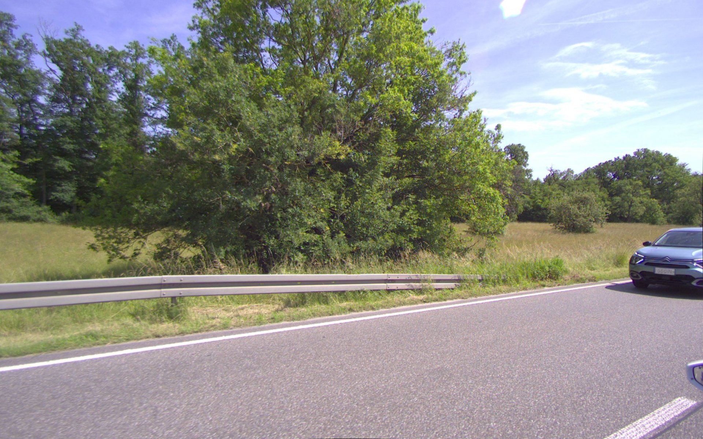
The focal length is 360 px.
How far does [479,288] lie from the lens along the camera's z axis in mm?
8166

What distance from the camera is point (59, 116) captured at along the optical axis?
40.4 metres

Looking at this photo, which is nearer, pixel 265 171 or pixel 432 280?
pixel 432 280

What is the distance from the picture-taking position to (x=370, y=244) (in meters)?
10.9

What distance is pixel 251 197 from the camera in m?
8.49

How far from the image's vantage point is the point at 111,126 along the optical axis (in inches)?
1659

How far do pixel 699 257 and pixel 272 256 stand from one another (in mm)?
11365

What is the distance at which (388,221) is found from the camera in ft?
41.3

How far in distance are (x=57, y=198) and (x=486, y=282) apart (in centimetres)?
5080

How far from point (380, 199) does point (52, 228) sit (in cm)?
3463

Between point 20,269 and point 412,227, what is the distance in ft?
65.7

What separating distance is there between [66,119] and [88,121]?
3876mm

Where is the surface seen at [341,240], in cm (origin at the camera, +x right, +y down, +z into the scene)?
(-42, 57, 1145)

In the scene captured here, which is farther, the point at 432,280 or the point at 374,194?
the point at 374,194

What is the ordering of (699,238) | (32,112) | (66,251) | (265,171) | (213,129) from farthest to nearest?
(32,112)
(66,251)
(699,238)
(265,171)
(213,129)

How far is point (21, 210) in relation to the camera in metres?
38.2

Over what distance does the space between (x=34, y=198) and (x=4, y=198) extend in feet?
12.3

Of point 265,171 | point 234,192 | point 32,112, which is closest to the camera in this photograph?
point 234,192

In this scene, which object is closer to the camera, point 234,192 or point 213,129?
point 213,129

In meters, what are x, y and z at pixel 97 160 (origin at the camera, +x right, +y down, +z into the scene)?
(-33.77, -7.77, 47.50)

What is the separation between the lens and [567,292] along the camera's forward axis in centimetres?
818

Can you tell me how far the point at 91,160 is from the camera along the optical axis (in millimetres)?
50759

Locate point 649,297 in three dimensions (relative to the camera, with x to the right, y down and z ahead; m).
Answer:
(6.29, 1.55, 7.67)
